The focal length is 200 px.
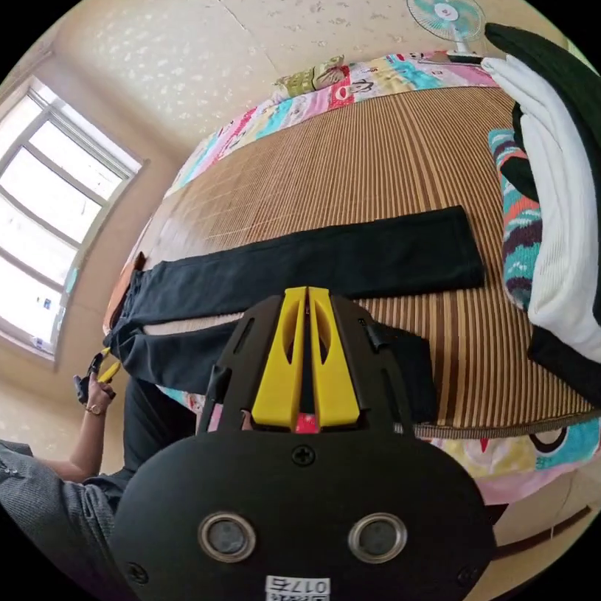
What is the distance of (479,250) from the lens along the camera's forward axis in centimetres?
18.5

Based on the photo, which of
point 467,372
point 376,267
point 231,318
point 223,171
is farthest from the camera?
point 223,171

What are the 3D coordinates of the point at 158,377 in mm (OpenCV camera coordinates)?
(-300, 166, 360)

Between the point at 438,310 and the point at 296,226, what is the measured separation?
0.251 meters

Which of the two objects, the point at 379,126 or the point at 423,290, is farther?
the point at 379,126

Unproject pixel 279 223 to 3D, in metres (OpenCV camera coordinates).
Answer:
(-0.040, -0.142, 0.362)

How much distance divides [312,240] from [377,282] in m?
0.121

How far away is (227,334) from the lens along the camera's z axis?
302mm

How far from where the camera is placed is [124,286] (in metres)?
0.710

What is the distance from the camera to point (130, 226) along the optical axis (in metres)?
1.272

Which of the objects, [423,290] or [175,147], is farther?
[175,147]

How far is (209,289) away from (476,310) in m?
0.421

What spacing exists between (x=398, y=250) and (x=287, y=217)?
0.210 metres

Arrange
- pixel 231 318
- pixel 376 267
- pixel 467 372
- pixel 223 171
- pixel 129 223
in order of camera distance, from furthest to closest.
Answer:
1. pixel 129 223
2. pixel 223 171
3. pixel 231 318
4. pixel 376 267
5. pixel 467 372

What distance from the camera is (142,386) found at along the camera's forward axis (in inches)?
16.38

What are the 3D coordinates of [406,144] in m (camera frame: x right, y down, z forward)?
(0.204, -0.295, 0.293)

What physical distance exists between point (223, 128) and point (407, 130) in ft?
4.817

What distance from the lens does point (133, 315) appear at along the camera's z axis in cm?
52.7

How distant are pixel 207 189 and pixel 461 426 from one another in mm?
900

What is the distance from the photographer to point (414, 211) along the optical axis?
0.243 meters

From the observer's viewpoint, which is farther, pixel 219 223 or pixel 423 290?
pixel 219 223

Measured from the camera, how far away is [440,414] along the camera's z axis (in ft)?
0.497

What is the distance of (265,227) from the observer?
0.377m
